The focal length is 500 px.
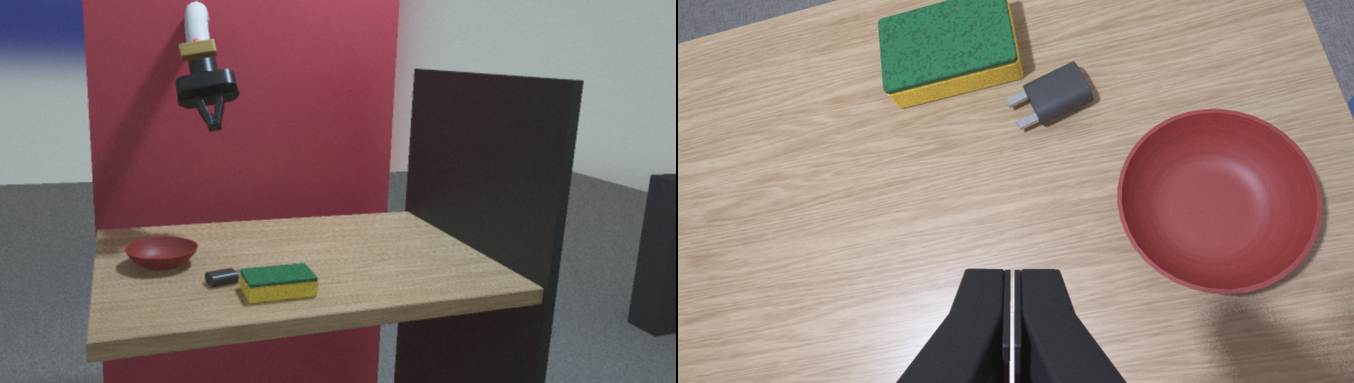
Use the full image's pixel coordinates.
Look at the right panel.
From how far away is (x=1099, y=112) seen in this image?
39.2cm

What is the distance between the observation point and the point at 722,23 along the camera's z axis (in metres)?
1.570

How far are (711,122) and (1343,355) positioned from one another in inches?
21.03

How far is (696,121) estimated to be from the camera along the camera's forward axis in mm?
468

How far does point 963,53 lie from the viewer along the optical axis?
39.5 centimetres

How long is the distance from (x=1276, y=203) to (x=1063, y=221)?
0.475ft

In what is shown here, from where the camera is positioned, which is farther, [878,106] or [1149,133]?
[878,106]

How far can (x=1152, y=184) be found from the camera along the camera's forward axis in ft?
1.173

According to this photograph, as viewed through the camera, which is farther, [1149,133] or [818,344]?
[818,344]

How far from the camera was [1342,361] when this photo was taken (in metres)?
0.310

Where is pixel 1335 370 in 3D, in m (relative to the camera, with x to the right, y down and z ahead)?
(0.197, 0.110, 0.309)

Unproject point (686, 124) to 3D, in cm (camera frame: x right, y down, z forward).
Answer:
(-30.8, -6.2, 46.9)

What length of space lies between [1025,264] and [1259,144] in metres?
0.181

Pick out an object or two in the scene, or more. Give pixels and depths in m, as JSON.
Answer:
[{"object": "plug", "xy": [1054, 95], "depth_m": 0.382}, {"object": "sponge", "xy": [947, 50], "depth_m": 0.398}, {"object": "bowl", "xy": [1219, 202], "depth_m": 0.349}]

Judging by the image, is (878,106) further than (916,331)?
Yes

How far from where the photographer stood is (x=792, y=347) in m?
0.382

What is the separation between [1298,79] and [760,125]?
44.6 cm

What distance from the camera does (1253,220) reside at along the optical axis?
34.1 centimetres
